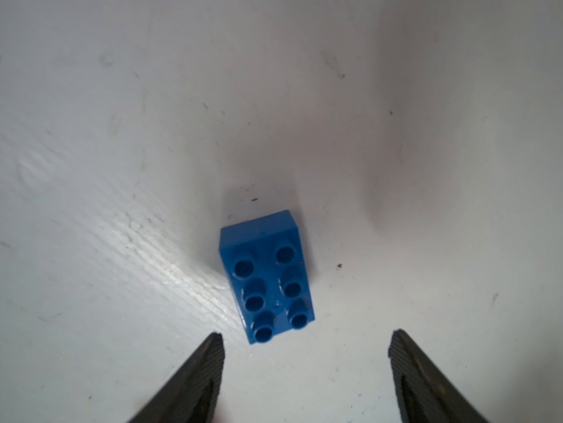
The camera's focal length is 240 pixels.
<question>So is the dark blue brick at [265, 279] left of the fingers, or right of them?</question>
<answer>left</answer>
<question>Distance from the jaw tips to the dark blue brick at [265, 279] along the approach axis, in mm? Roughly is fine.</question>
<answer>roughly 13mm</answer>
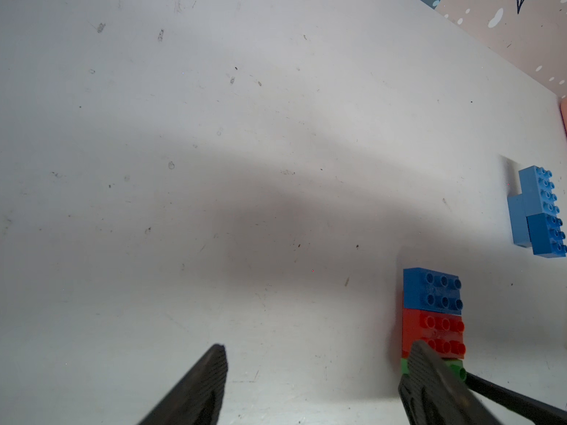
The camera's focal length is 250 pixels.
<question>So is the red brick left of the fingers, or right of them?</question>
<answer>right</answer>
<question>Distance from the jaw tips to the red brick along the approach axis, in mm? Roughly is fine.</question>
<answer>roughly 75mm</answer>
